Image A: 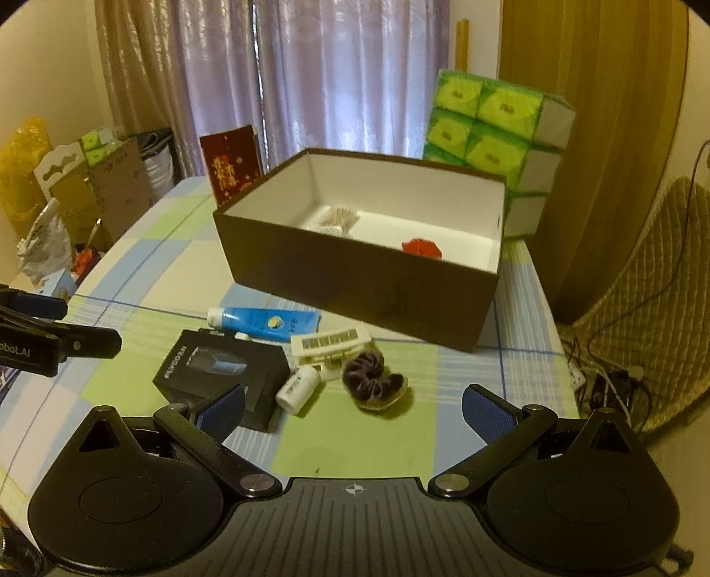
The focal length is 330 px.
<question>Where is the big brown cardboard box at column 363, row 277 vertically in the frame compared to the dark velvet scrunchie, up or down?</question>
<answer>up</answer>
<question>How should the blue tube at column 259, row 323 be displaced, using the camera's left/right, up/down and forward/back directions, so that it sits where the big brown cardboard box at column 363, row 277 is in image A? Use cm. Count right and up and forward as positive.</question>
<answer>12.5, 5.1, -4.6</answer>
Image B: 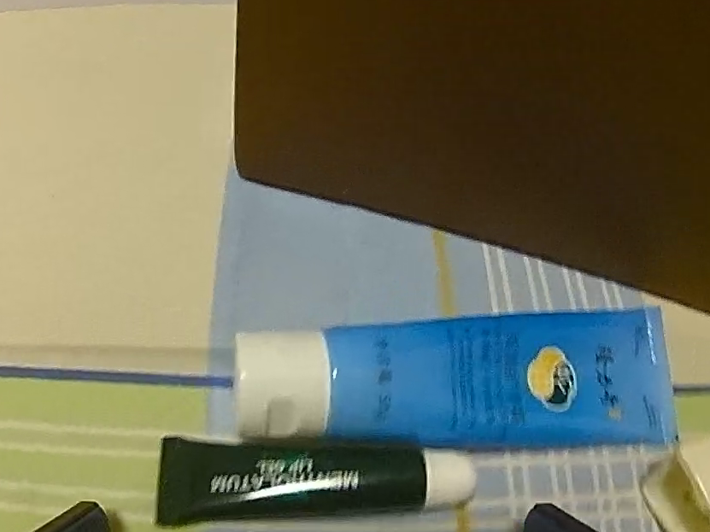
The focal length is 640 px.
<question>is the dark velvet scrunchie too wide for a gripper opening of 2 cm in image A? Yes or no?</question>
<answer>Yes.</answer>
